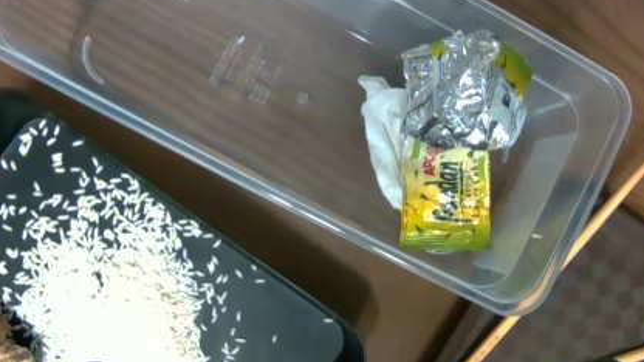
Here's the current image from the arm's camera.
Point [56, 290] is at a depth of 321 mm.
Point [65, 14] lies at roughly 338 mm from the camera.
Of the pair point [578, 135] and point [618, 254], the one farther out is point [618, 254].
